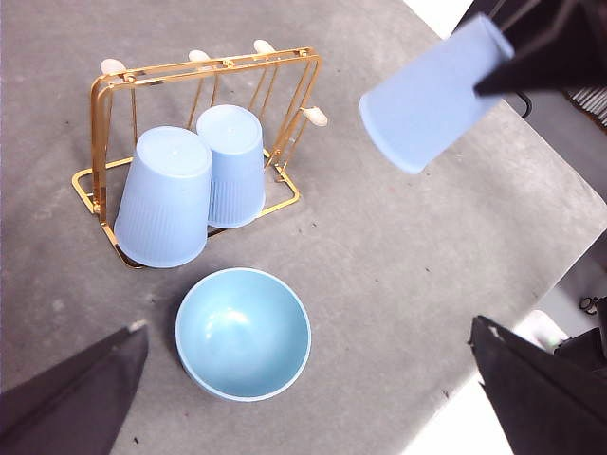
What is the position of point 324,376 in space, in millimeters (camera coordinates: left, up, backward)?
(-15, -153, -443)

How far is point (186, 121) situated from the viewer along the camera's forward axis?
566 millimetres

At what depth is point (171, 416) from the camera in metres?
0.371

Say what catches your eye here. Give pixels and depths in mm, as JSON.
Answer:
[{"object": "cupboard", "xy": [100, 114], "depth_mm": 334}, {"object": "bowl", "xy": [244, 332], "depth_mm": 423}]

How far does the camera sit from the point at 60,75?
0.531 metres

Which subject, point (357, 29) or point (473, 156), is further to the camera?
point (357, 29)

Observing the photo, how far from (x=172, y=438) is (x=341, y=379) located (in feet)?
0.564

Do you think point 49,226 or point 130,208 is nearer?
point 130,208

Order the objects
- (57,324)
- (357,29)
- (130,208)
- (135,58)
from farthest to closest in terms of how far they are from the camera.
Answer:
(357,29), (135,58), (57,324), (130,208)

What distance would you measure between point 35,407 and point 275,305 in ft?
1.141

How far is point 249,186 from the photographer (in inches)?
16.21

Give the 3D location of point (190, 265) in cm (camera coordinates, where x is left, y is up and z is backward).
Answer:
(12.7, -4.0, -45.5)

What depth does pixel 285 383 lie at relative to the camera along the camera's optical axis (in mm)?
365

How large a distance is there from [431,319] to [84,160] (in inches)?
17.49

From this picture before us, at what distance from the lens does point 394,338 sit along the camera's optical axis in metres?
0.499

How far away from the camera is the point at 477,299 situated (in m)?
0.584

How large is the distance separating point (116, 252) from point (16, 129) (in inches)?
7.26

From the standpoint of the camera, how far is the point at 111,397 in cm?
10.3
